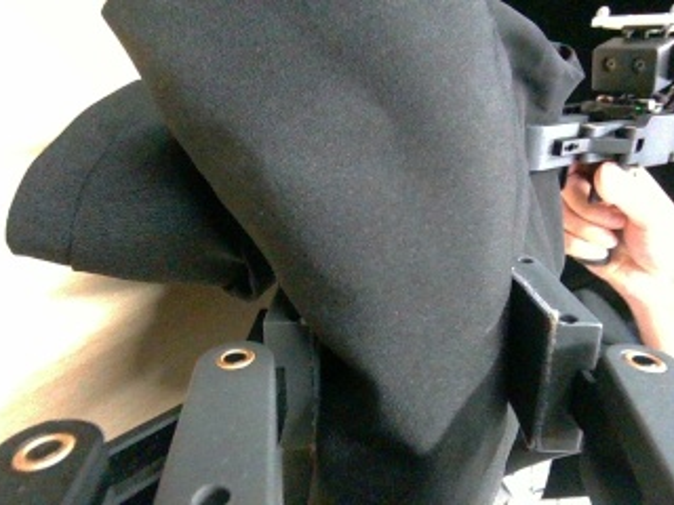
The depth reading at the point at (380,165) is 6.9 centimetres.
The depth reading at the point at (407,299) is 7.4 centimetres.
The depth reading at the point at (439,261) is 7.3 centimetres.
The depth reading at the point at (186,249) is 10.5 centimetres.
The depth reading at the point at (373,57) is 6.6 centimetres.
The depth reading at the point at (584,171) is 28.1 centimetres.
